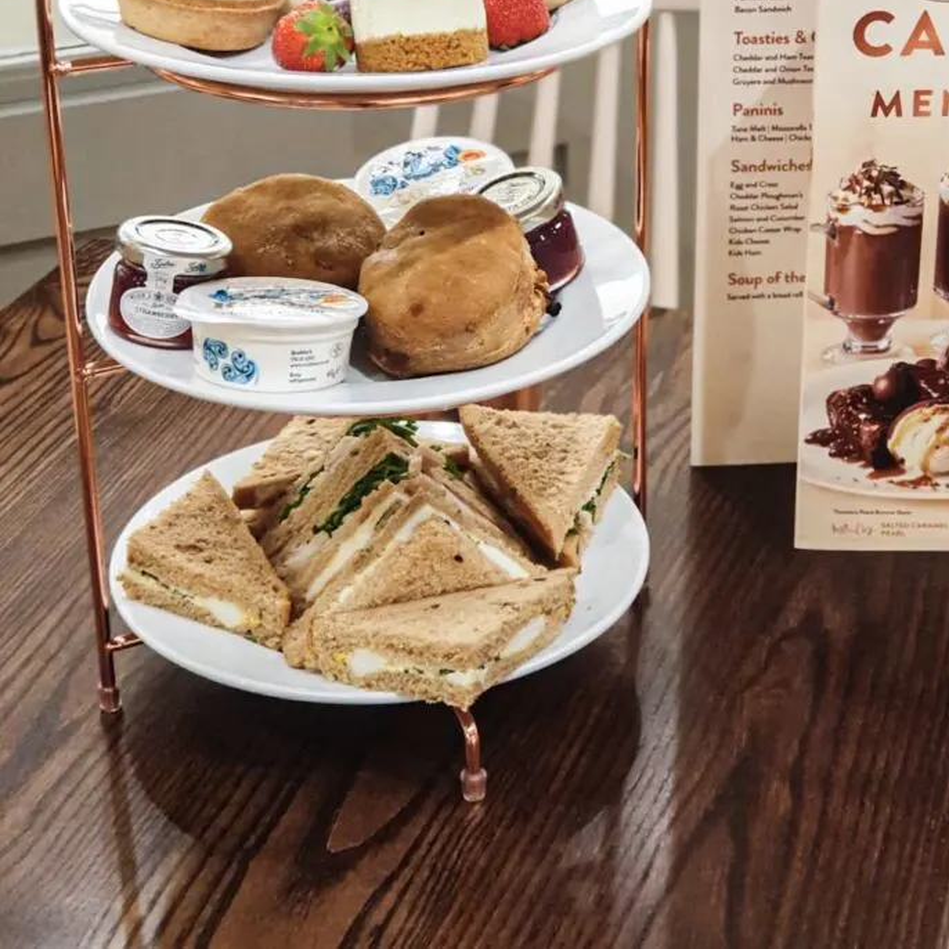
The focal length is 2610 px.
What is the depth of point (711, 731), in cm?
97.7
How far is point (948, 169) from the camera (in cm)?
104.5
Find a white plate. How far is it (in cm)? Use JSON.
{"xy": [258, 68], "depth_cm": 91.2}
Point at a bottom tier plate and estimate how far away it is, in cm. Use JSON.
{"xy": [278, 678], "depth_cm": 96.3}
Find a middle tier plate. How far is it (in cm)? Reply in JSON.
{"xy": [382, 392], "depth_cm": 93.4}
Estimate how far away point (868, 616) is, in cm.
104.7
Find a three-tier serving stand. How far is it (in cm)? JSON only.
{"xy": [292, 97], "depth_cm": 91.1}
